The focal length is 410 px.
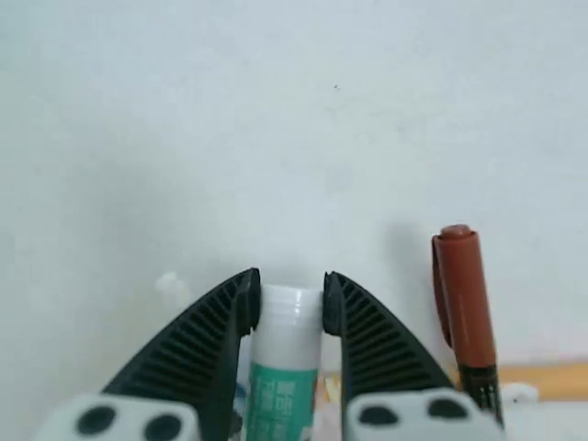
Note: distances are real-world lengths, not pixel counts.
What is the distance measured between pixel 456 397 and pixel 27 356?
196mm

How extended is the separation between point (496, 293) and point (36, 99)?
0.669 ft

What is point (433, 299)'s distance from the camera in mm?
154

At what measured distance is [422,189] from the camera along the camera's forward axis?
0.501 ft

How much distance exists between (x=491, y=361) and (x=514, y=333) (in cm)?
2.9

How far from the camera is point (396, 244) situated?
0.16m

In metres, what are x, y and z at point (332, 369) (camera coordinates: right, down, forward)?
(0.012, 0.059, 0.164)

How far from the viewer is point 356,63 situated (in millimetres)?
154

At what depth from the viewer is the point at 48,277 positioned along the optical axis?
0.19 m

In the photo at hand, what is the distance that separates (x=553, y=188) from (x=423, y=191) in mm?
43

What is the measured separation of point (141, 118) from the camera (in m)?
0.17

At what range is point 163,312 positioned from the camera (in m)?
0.18

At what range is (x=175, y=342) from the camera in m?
0.10

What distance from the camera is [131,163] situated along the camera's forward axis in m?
0.17

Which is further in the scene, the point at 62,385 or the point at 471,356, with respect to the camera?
the point at 62,385

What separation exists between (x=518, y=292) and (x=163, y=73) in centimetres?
16.0

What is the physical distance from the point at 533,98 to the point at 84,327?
203mm

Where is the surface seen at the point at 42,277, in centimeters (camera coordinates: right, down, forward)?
(-11.7, 2.5, 18.7)

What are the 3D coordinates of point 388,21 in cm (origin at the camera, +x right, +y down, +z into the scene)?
(3.1, -7.2, 15.0)
